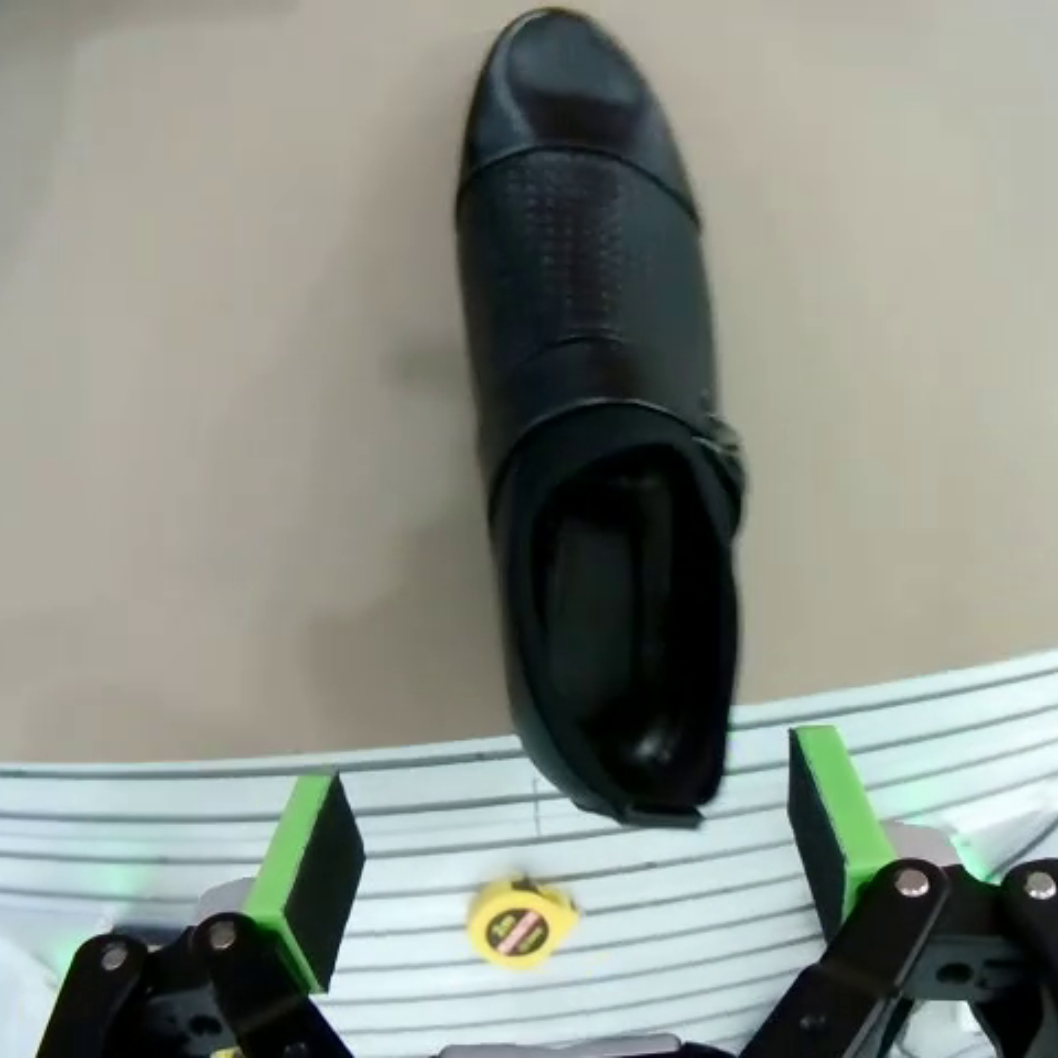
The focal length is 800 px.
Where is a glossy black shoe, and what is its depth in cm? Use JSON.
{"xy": [611, 461], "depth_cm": 20.6}
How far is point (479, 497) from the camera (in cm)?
28.9
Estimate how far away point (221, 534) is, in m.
0.28
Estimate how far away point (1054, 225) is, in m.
0.31
